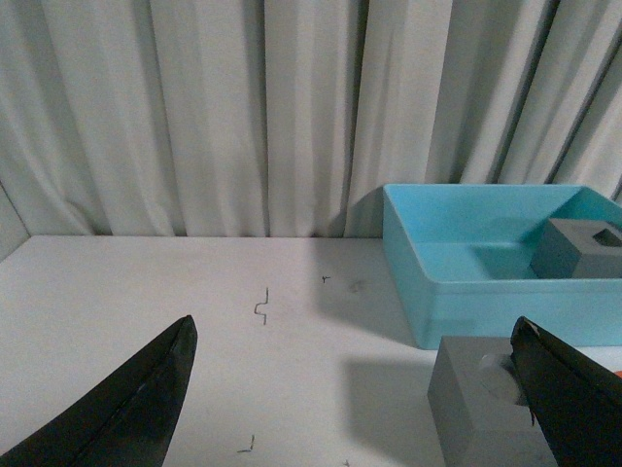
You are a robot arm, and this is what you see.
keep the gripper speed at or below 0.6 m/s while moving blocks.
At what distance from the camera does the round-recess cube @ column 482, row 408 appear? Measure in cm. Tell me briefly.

27.9 cm or so.

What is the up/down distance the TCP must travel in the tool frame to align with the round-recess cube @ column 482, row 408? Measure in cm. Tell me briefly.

You need 17.6 cm down.

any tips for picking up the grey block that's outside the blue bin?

grip it squarely on two opposite flat sides and lift it straight up.

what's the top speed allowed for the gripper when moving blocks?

0.6 m/s

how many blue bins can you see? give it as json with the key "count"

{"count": 1}

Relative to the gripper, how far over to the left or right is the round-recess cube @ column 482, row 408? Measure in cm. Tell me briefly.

11.6 cm right.

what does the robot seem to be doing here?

putting blocks into a bin

